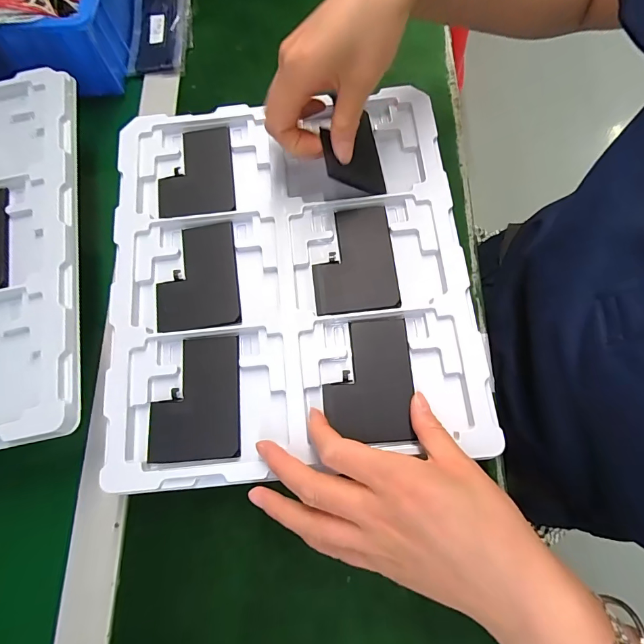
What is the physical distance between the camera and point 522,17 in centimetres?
32.3

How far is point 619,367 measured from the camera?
0.206 m

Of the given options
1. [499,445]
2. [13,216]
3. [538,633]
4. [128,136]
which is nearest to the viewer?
[538,633]

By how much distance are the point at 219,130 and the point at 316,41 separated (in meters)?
0.144

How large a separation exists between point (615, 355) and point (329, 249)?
205 mm

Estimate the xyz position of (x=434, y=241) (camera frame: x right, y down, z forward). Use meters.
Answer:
(0.091, -0.065, 0.311)

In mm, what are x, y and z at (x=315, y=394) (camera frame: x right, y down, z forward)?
(-5, 53, 284)

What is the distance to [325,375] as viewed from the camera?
288mm

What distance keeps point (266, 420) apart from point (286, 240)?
145 mm

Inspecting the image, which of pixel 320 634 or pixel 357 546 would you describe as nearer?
pixel 357 546

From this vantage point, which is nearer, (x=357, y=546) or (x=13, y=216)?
(x=357, y=546)

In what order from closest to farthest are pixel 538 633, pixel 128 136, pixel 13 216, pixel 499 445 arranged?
pixel 538 633 → pixel 499 445 → pixel 13 216 → pixel 128 136

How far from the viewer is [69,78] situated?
34.1 cm

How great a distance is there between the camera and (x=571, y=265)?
0.235 meters

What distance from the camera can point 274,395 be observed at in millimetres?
287

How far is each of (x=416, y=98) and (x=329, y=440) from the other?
30.6 cm

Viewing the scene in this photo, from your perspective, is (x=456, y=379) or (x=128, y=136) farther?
(x=128, y=136)

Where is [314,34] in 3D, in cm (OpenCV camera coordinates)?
(-0.5, -18.3, 24.5)

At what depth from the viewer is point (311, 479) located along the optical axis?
9.30 inches

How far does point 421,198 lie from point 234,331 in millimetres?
187

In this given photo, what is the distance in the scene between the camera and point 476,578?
0.200 m

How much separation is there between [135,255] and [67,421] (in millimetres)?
138

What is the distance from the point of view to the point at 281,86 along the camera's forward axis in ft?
0.836
